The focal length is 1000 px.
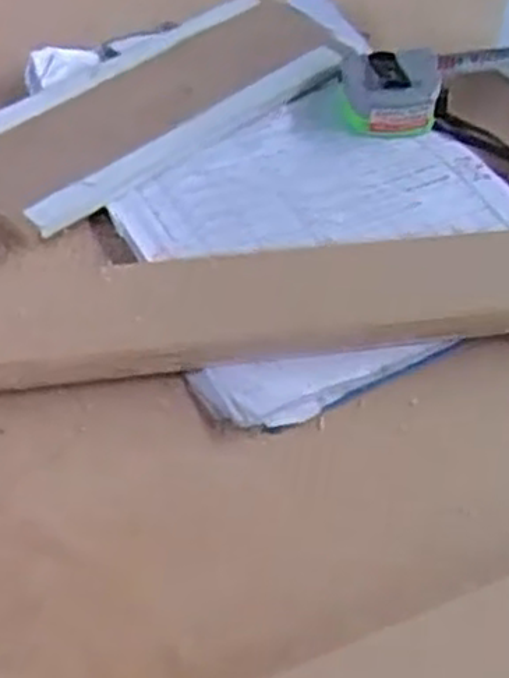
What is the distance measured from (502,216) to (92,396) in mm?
243

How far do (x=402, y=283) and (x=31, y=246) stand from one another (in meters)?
0.193

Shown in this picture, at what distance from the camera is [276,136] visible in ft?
1.908

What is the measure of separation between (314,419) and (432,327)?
2.88 inches

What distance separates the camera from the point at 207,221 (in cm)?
54.1

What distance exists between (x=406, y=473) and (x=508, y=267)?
4.62 inches

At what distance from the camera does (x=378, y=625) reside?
0.390 meters

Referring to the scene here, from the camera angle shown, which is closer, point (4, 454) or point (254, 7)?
point (4, 454)

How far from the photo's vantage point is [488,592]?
0.393m

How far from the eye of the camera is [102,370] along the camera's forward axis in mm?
473

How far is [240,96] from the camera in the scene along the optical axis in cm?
58.4

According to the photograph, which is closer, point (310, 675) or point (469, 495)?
point (310, 675)

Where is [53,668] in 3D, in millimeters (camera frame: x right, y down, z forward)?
(-76, 125, 404)

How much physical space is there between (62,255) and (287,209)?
12.3 cm

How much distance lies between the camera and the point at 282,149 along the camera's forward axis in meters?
0.577

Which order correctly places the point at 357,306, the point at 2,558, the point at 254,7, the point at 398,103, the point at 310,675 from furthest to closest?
the point at 254,7, the point at 398,103, the point at 357,306, the point at 2,558, the point at 310,675

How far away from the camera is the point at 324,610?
408mm

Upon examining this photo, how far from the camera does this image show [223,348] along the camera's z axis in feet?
1.561

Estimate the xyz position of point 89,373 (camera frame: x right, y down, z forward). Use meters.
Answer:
(-0.076, 0.015, 0.475)

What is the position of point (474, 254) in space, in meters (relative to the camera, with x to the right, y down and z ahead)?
(0.110, -0.042, 0.493)

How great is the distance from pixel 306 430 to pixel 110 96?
248 mm

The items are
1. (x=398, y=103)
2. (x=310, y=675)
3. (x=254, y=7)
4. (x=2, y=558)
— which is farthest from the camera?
(x=254, y=7)
